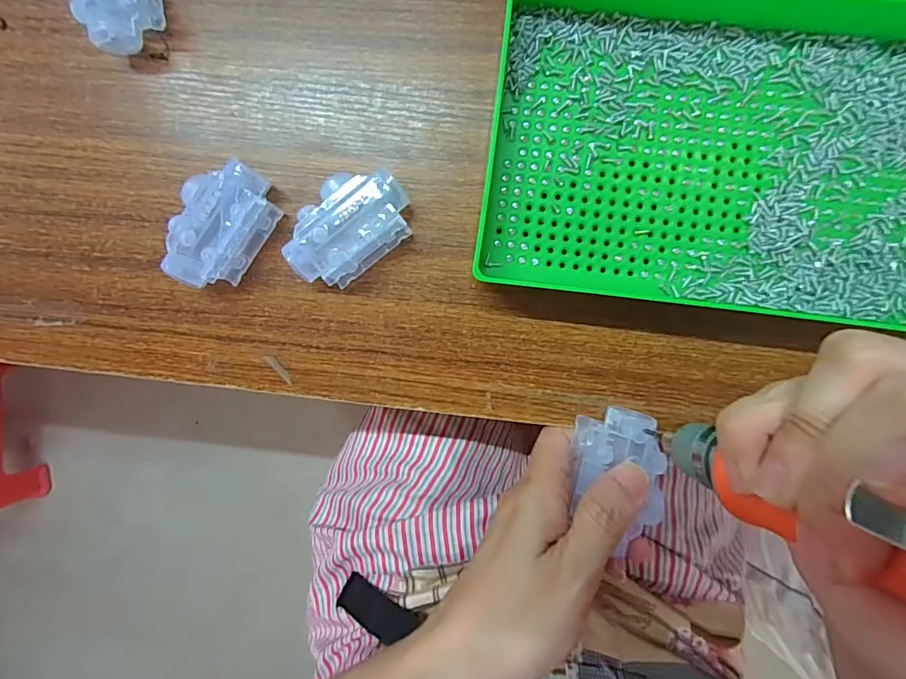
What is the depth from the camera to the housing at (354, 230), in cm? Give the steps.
Edge pixels: (291, 268), (399, 182)
Real size across the view ≈ 7.4 cm
Size in pixels = √((399 − 291)² + (268 − 182)²) = 138 px
Focal length ≈ 440 px
Distance from the camera = focal length × real size / size in pixels = 440 × 7.4 / 138 = 23.6 cm
